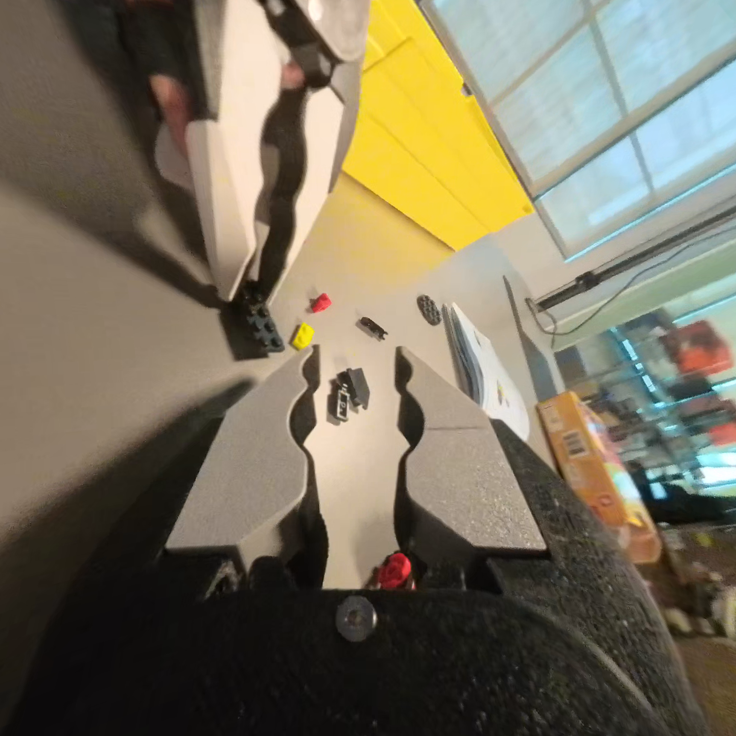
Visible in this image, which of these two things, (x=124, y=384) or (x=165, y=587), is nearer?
(x=165, y=587)

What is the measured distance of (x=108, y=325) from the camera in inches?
4.59

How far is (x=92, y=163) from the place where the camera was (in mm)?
139

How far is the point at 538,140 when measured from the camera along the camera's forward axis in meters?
2.612

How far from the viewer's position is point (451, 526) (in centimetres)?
6.6

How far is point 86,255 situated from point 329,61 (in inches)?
5.17

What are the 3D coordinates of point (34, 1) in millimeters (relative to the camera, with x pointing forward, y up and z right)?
(151, 159, -145)

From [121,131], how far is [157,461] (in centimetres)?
15.1

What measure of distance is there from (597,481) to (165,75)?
0.476 m

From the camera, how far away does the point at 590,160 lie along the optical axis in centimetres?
266.4

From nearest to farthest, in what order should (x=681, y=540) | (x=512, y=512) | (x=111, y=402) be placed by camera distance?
1. (x=512, y=512)
2. (x=111, y=402)
3. (x=681, y=540)

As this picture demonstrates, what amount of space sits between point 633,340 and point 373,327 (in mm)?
3862

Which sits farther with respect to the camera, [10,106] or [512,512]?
[10,106]

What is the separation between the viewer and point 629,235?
3045 millimetres

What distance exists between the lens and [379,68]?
24.0 centimetres

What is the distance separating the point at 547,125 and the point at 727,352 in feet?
8.475

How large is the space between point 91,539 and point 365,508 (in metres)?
0.110

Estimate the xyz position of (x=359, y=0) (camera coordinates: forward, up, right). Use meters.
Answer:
(0.154, 0.157, -0.004)

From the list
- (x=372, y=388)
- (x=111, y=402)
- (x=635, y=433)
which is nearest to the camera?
(x=111, y=402)

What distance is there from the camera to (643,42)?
2.217 metres

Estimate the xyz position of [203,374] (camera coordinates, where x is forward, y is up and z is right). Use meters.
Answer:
(0.135, -0.003, -0.066)

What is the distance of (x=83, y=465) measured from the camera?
96 mm

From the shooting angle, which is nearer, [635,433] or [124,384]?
[124,384]
